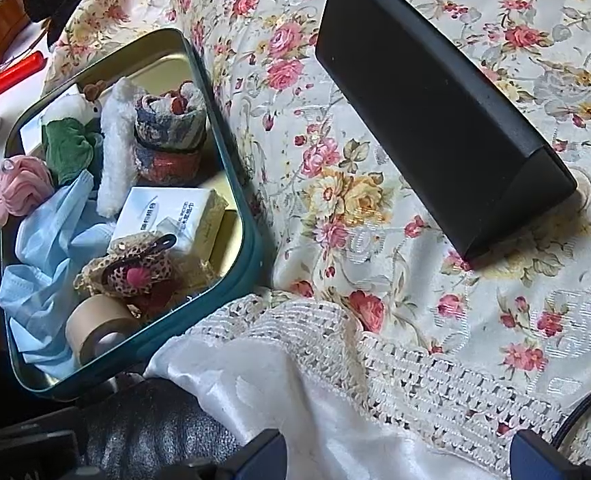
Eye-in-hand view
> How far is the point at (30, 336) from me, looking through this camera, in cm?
31.6 cm.
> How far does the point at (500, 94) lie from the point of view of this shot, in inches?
7.2 in.
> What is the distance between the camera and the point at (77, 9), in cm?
44.7 cm.
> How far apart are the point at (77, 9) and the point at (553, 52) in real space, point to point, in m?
0.436 m.
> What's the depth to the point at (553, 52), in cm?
25.4 cm.
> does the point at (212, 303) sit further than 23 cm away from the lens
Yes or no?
Yes.
